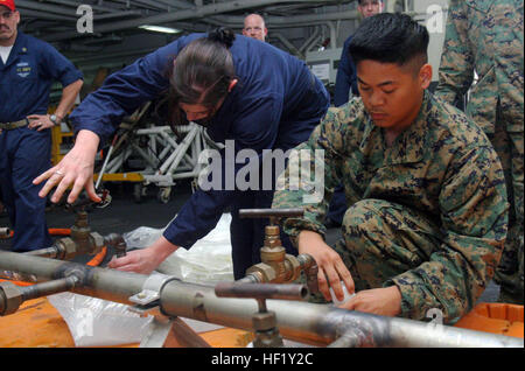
[request] What distance separates the man with ponytail at (229,114) from the camera in m?
[reply] 1.9 m
